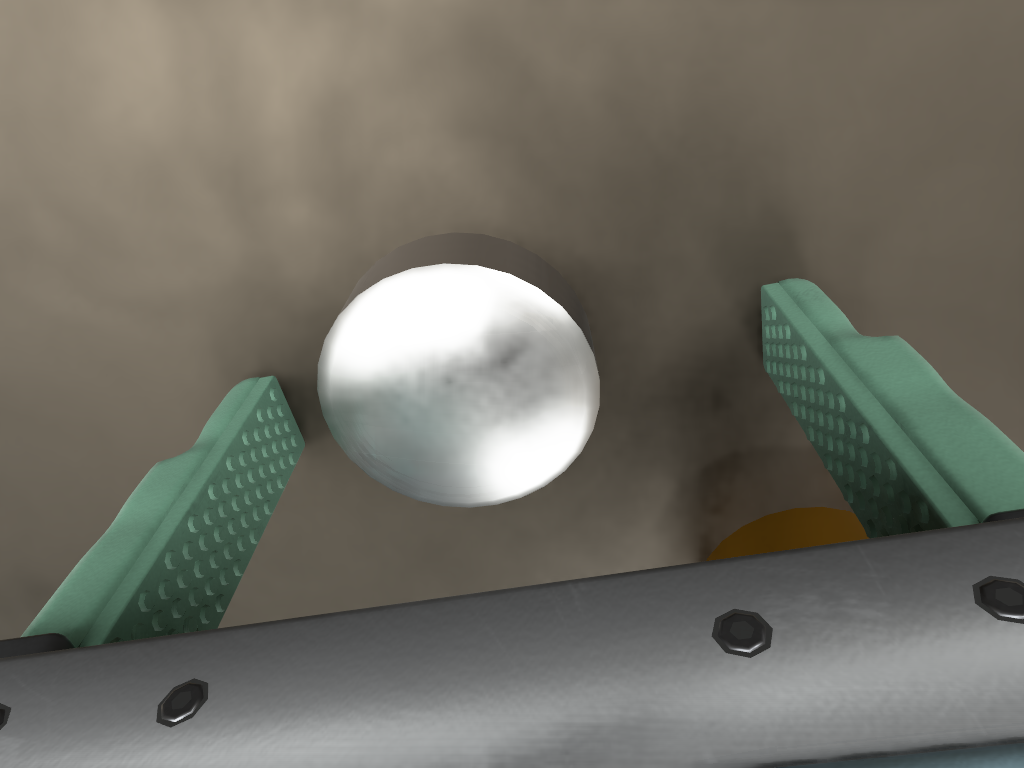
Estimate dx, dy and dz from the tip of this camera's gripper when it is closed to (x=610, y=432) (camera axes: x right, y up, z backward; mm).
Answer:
(22, -15, -8)

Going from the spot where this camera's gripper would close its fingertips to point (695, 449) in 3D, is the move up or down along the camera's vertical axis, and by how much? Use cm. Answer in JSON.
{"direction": "down", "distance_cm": 1.9}

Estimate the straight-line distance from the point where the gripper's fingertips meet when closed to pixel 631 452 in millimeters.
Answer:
35

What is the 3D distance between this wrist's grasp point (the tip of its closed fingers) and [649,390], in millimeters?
31

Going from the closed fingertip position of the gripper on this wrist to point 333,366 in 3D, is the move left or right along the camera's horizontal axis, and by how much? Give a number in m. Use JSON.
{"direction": "left", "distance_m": 0.035}

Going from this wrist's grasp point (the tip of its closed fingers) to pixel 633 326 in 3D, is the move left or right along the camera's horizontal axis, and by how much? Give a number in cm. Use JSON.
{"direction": "right", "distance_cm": 2.5}

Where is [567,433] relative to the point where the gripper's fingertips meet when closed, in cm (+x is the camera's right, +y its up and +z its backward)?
(1.0, -1.3, 1.6)

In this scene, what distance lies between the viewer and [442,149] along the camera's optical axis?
0.129m

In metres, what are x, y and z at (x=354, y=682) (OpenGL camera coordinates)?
(-0.014, -0.026, -0.061)

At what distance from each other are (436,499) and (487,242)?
55 mm

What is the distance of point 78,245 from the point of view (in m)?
0.140

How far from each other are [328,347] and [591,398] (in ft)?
0.169

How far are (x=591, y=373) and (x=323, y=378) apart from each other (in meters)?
0.052

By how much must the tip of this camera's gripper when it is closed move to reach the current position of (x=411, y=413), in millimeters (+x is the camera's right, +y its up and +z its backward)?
(-21, -9, 17)

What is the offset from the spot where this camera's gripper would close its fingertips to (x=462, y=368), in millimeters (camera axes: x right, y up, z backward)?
(-10, 0, 23)

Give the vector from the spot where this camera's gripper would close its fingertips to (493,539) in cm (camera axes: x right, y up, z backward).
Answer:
(-0.6, -4.4, -2.5)

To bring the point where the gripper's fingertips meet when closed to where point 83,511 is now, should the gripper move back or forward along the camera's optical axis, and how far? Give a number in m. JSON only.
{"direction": "forward", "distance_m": 0.023}

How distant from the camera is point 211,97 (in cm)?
12.6

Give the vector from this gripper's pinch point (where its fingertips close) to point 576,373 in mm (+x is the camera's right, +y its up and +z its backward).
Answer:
(11, -1, 23)

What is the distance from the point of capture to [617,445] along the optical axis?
162mm
